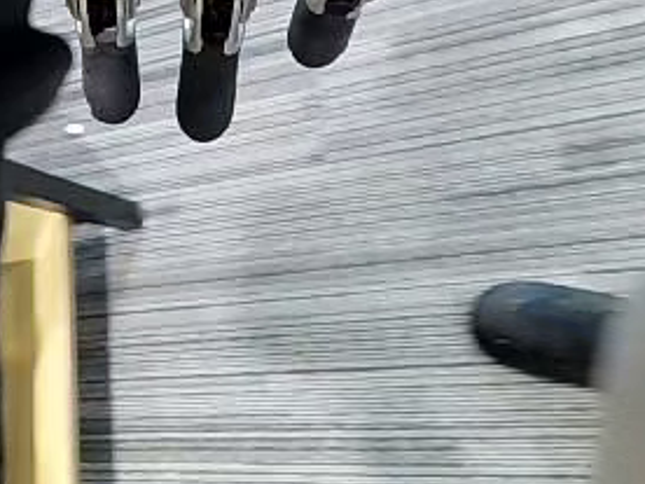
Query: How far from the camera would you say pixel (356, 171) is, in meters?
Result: Close to 0.620 m.
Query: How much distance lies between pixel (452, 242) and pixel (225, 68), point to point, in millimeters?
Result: Straight line: 459 mm.
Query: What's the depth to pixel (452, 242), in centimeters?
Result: Looks like 59.9 cm.
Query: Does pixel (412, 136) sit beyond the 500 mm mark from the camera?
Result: yep
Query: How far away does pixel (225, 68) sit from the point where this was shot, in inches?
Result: Around 6.2 in.
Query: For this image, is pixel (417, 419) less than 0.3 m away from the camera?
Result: nope
